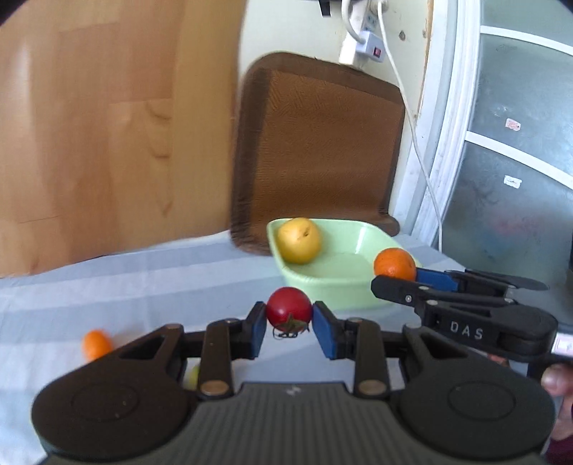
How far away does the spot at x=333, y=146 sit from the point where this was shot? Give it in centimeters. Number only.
44.8
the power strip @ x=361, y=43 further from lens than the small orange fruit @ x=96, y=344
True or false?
true
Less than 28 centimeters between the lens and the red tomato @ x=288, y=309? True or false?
true
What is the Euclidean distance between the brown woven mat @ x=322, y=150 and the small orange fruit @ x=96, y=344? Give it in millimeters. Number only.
427
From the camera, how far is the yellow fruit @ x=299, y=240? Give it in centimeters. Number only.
34.9
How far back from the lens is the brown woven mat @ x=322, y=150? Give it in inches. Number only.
17.3
